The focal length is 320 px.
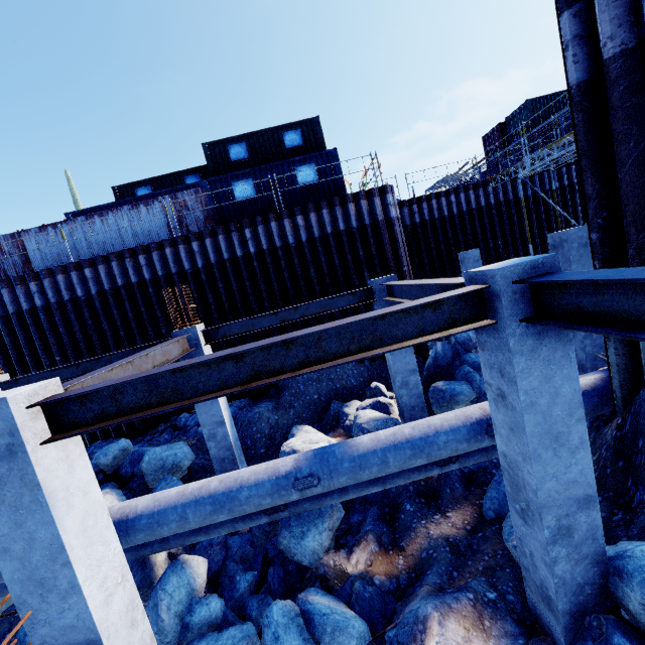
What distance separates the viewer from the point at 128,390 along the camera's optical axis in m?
3.08

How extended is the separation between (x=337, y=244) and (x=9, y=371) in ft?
43.3

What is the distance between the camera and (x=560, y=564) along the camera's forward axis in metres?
3.29

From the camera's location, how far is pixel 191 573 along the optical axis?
5.89 m

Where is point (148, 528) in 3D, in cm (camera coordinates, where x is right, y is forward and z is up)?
(-271, 503, -321)

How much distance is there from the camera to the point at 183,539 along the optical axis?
5.71 meters

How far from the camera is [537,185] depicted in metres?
16.6

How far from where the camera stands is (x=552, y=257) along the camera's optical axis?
9.61 feet

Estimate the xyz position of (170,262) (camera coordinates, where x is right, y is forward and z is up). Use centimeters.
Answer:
(-563, 1196, 222)

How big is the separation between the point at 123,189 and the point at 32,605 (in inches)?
807

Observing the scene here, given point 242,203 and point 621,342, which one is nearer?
point 621,342

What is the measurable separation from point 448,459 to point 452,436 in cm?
94

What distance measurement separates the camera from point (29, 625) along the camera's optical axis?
2.98 metres

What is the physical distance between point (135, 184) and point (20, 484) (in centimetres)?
1993

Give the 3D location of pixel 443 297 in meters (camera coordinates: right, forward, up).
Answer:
(1.14, 3.03, 0.23)

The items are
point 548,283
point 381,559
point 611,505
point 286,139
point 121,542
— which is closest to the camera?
point 548,283

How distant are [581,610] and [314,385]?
363 inches

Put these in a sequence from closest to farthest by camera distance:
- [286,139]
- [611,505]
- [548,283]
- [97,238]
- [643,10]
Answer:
[548,283], [643,10], [611,505], [97,238], [286,139]

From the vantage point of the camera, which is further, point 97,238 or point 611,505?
point 97,238

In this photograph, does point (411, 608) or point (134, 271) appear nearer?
point (411, 608)

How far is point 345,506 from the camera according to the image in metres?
7.52

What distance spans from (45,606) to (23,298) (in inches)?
497

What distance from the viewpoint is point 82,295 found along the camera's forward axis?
1190 centimetres
